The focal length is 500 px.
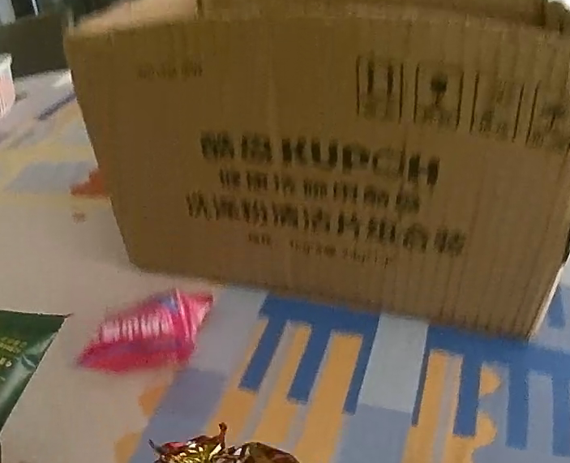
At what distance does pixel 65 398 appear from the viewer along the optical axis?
0.726 ft

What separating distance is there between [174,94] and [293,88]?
0.175ft

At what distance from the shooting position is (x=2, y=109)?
2.117 ft

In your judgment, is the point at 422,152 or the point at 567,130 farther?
the point at 422,152

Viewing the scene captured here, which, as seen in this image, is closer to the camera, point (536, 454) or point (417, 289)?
point (536, 454)

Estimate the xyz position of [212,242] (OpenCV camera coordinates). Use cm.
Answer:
(-3.7, 0.5, 26.0)

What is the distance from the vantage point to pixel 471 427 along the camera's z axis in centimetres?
19.2

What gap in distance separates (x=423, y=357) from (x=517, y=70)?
138 millimetres

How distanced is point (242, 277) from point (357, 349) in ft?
0.244

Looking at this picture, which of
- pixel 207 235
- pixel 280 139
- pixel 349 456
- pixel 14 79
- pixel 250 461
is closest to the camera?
pixel 250 461

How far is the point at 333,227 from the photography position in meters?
0.227

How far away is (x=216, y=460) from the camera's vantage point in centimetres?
11.0

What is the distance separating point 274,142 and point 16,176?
35.4 cm

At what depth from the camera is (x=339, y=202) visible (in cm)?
21.8

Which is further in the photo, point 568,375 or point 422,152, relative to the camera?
point 568,375

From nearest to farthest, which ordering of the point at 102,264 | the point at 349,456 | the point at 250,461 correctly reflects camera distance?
the point at 250,461, the point at 349,456, the point at 102,264

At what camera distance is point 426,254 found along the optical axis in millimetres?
218

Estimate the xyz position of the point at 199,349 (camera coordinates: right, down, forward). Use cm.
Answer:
(-4.3, 5.8, 24.1)

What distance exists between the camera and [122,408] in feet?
0.704

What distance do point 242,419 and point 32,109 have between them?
614 mm

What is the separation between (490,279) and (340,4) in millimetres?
193

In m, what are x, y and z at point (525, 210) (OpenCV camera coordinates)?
(0.096, -0.013, 0.186)

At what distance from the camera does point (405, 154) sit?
192 millimetres
